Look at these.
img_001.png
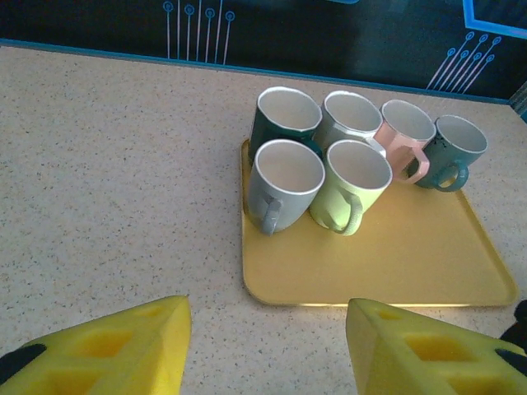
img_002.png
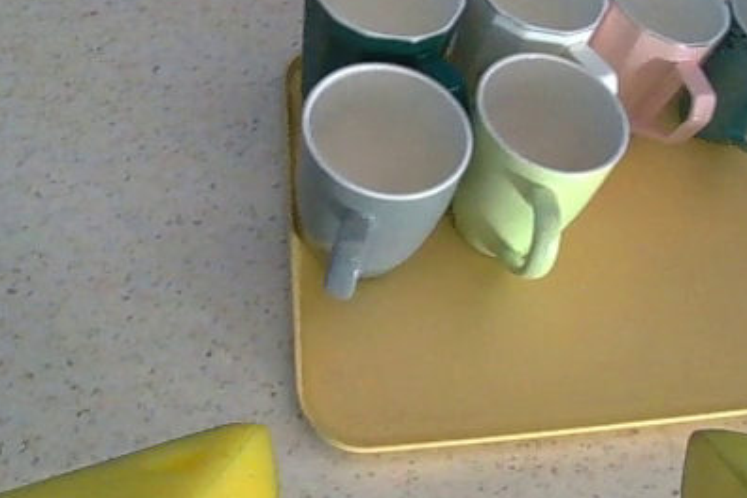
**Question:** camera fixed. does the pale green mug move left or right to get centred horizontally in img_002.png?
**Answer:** Left.

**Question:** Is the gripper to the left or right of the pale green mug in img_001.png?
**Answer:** Left.

